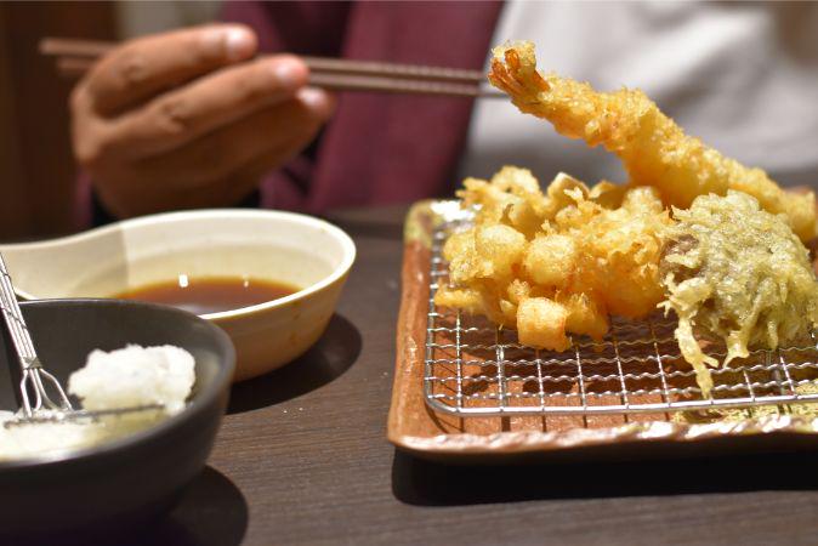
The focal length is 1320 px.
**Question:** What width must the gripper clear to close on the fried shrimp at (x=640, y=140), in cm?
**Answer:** 2.9 centimetres

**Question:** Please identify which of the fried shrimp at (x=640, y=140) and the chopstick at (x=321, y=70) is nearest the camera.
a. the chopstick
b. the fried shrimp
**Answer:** b

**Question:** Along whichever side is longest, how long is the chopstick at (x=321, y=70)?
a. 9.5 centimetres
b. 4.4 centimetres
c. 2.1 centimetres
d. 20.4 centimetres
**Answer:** d

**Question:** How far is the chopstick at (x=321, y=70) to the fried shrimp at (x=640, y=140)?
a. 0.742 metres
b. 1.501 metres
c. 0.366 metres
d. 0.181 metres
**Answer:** d

